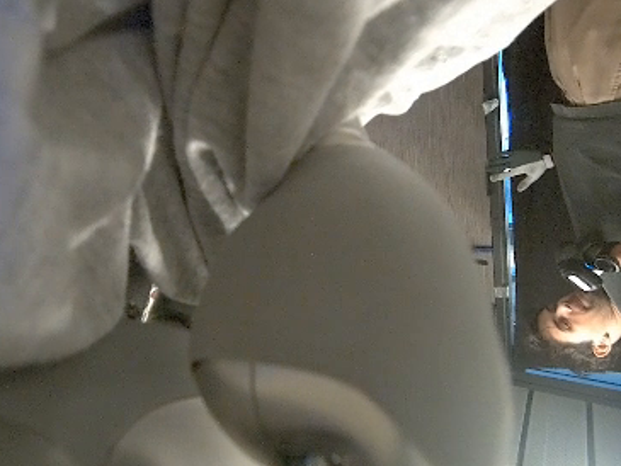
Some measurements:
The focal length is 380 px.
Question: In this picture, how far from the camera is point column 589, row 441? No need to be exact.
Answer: As far as I can tell, point column 589, row 441 is 1.9 meters from the camera.

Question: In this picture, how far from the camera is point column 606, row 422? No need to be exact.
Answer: As far as I can tell, point column 606, row 422 is 1.9 meters from the camera.

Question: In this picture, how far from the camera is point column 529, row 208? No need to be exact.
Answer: As far as I can tell, point column 529, row 208 is 2.0 meters from the camera.

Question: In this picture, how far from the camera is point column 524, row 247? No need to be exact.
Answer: As far as I can tell, point column 524, row 247 is 2.1 meters from the camera.

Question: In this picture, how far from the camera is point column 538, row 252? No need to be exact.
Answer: As far as I can tell, point column 538, row 252 is 2.1 meters from the camera.

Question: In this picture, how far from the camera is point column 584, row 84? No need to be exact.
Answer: As far as I can tell, point column 584, row 84 is 1.3 meters from the camera.

